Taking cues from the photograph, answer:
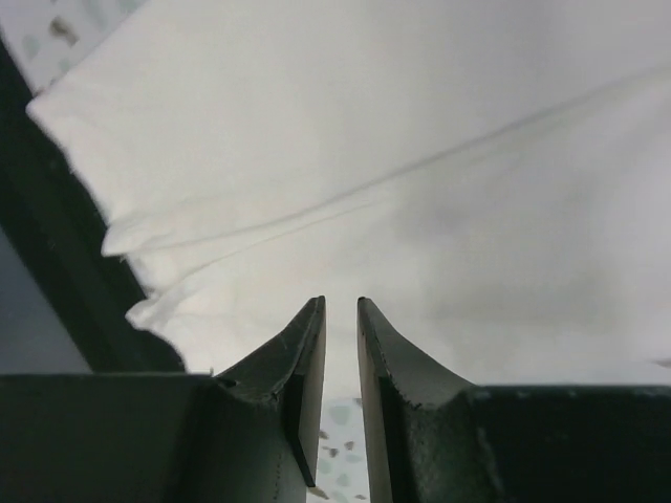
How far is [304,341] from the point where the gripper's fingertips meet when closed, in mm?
48

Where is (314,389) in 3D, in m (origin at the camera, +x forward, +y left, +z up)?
(0.092, 0.007, -0.029)

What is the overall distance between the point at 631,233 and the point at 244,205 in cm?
18.6

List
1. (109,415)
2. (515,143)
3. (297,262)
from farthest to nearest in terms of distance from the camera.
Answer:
(297,262)
(515,143)
(109,415)

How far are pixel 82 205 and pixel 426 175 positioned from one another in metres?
0.238

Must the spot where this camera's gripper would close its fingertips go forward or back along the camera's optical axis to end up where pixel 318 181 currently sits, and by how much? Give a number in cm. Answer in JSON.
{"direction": "forward", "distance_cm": 5.9}

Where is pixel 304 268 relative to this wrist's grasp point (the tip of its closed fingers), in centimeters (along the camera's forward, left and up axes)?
(8.5, 2.1, 1.2)

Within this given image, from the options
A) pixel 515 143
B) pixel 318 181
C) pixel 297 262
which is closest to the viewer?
pixel 515 143

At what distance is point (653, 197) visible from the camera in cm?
15.7

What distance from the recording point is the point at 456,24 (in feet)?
0.519

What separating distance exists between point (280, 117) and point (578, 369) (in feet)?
0.622

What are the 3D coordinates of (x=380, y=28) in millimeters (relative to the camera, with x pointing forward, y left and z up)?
(169, -15, 95)

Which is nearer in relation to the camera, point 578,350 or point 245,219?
point 578,350

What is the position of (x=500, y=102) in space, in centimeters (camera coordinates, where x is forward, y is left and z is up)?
(16.3, -6.2, 6.2)

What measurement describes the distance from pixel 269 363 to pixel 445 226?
0.128 meters

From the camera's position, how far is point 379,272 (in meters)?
0.217

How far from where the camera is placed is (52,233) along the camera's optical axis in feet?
1.002

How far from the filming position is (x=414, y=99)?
175 millimetres

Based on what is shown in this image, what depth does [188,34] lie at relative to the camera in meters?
0.202

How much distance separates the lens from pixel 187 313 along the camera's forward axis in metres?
0.291

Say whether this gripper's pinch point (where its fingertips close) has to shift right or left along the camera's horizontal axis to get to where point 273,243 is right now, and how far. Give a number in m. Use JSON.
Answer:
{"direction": "left", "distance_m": 0.039}

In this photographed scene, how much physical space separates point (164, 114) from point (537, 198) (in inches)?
7.75

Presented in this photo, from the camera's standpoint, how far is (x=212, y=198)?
0.785ft

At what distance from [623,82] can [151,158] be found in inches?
9.29

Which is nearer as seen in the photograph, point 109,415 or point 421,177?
point 109,415

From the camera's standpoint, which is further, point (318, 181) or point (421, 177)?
point (318, 181)

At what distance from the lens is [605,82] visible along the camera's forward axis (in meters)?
0.148
